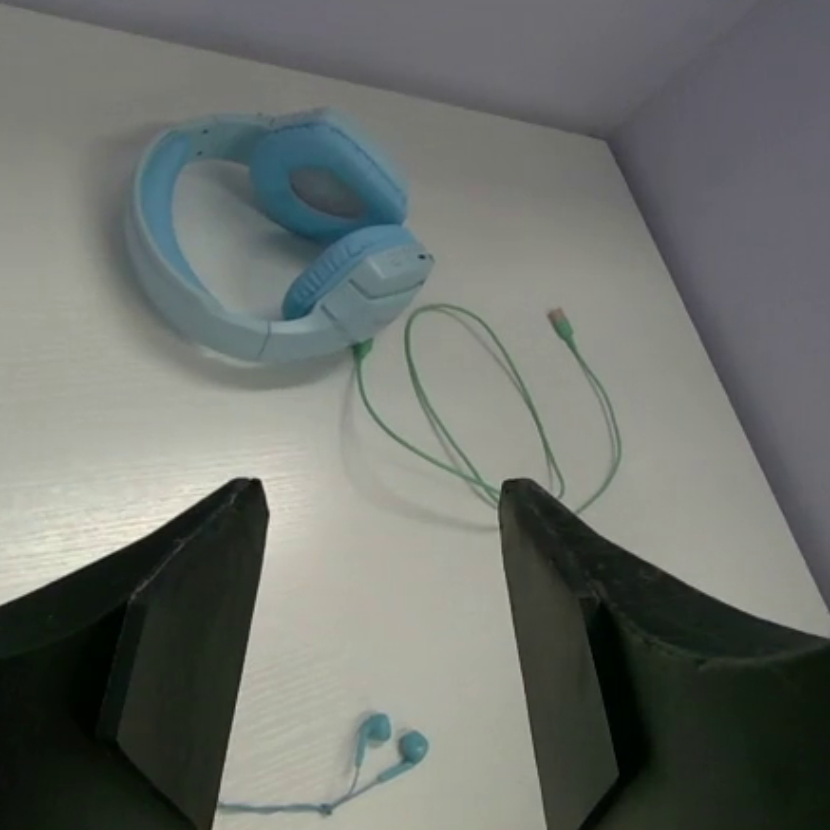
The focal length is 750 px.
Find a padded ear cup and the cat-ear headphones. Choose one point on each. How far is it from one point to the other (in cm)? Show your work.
Padded ear cup: pixel (340, 257), depth ≈ 47.2 cm
Cat-ear headphones: pixel (323, 185), depth ≈ 53.2 cm
Offset across the image ≈ 6.7 cm
Depth offset = 53.2 - 47.2 = 6.0 cm
Distance = sqrt(offset across the image^2 + depth offset^2) = sqrt(6.7^2 + 6.0^2) = 9.0 cm
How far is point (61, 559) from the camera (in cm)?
38.8
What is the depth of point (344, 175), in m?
0.518
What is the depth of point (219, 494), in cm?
13.3
